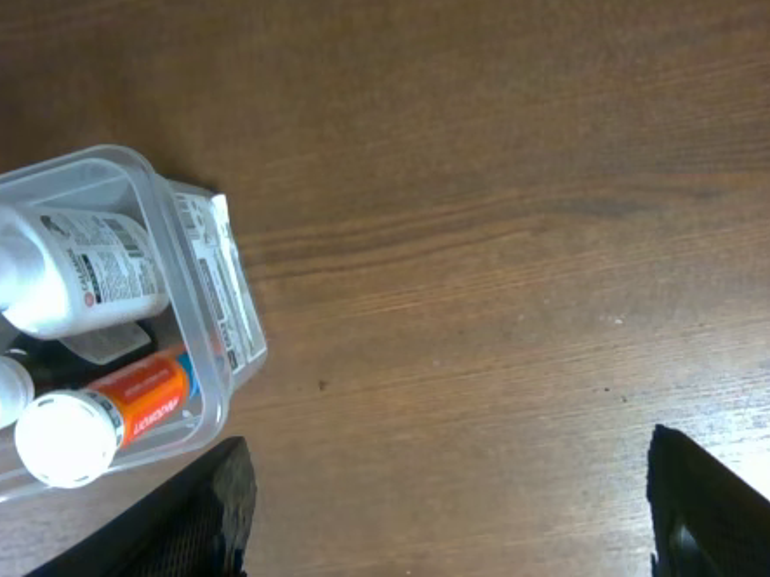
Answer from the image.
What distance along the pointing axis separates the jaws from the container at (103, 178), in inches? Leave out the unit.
6.1
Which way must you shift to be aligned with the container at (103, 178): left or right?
left
